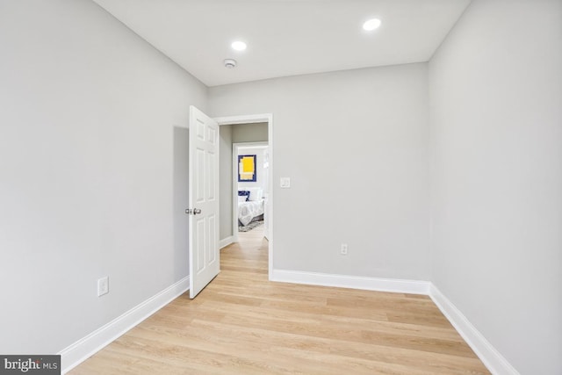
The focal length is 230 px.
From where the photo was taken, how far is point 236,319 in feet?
6.78

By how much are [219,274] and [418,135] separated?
300 centimetres

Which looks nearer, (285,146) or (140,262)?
(140,262)

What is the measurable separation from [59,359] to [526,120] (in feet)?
10.1

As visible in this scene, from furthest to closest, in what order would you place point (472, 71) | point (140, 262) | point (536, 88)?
point (140, 262) > point (472, 71) > point (536, 88)

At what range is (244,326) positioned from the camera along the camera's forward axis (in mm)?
1963

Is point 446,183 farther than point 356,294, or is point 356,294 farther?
point 356,294

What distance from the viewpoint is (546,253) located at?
1104 mm

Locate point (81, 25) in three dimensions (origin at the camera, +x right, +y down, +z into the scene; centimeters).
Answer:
(-138, -112, 157)

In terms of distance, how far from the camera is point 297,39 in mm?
2104

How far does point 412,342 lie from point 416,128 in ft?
6.78

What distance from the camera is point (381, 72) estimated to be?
2.60 meters

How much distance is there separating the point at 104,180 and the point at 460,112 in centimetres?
288

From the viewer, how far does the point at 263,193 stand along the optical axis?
25.9 feet

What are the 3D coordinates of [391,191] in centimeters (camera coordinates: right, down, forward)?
(126, 4, 260)

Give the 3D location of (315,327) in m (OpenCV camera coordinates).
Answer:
(0.30, 1.20, 1.95)

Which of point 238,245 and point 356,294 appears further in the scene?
point 238,245

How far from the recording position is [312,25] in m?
1.92

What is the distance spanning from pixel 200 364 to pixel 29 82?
2026 millimetres

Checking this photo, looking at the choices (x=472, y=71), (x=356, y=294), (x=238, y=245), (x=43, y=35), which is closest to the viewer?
(x=43, y=35)

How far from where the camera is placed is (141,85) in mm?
2070

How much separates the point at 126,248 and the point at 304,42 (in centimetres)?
244

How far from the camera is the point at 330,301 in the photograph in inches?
93.7
